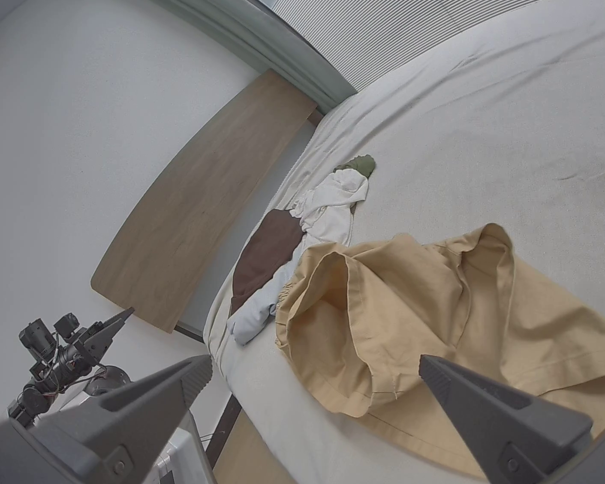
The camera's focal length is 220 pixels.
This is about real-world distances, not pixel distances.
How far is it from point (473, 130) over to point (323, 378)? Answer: About 45.6 cm
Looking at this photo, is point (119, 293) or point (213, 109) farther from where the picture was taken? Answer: Point (213, 109)
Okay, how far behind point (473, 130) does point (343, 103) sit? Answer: About 86.6 cm
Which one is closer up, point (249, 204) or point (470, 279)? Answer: Point (470, 279)
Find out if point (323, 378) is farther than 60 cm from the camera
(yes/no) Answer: No
